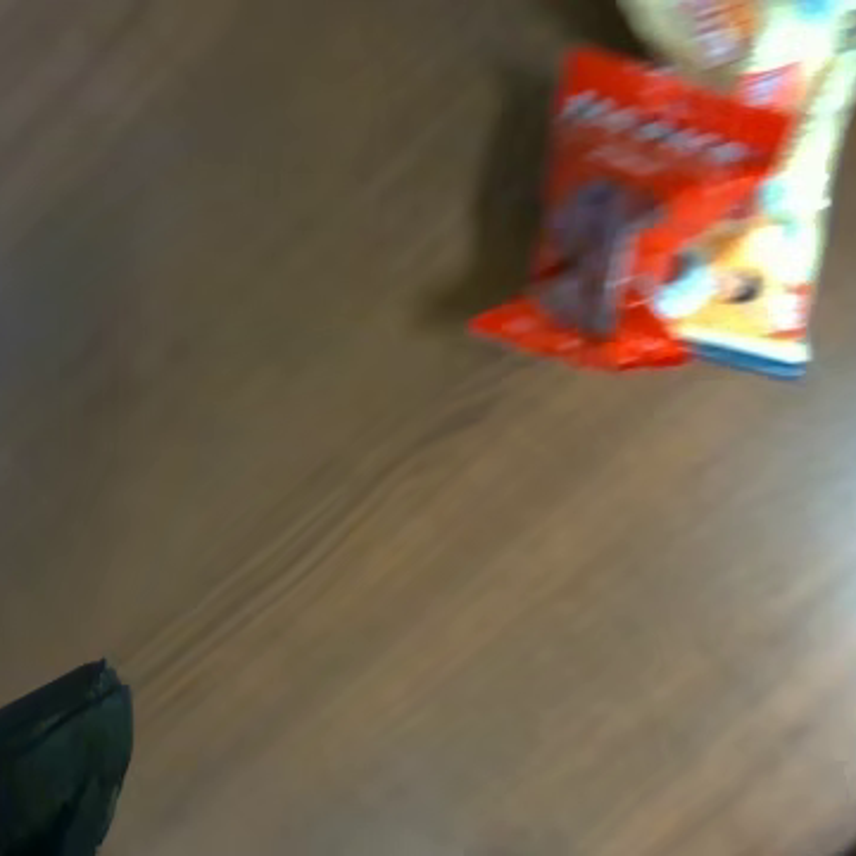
(1) Gripper needs to go left or right to reach the orange pack?
Solution: right
(2) What's the image-vertical offset of the orange pack from the gripper's line in the wrist camera? Round it.
Solution: up 4 centimetres
(3) Is the orange pack beyond where the jaws end up after a 61 centimetres advance along their pointing direction?
Solution: no
